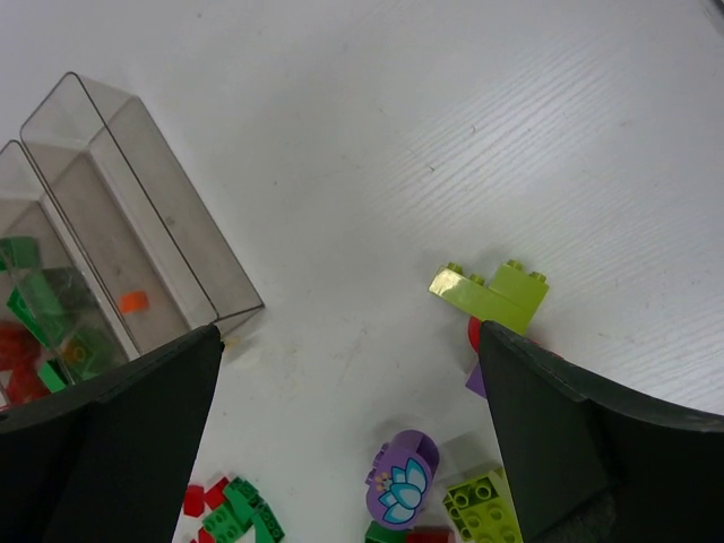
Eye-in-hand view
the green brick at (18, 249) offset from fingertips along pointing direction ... 212 mm
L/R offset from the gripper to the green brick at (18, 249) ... Left: 325 mm
